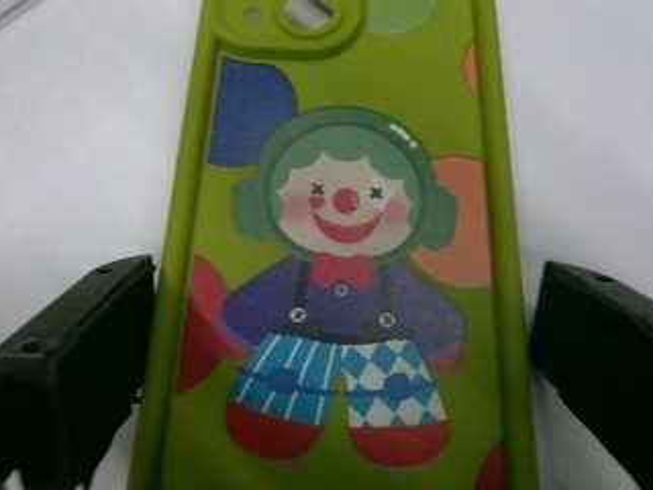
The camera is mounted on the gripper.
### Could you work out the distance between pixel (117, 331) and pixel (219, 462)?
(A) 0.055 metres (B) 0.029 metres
B

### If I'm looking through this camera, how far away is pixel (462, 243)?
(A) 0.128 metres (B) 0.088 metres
B

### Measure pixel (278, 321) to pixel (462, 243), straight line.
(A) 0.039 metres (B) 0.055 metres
A

